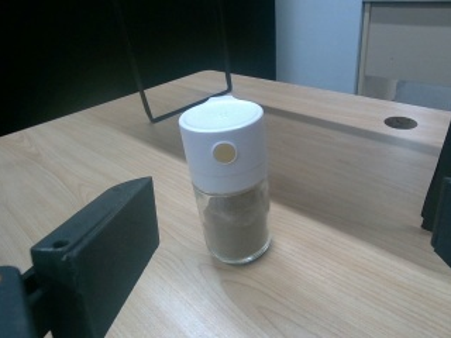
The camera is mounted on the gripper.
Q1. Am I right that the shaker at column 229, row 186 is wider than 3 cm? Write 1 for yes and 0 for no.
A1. 1

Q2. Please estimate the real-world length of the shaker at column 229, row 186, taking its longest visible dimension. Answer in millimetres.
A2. I'd put the shaker at column 229, row 186 at 168 mm.

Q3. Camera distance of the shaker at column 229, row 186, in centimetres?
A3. 26.5 cm.

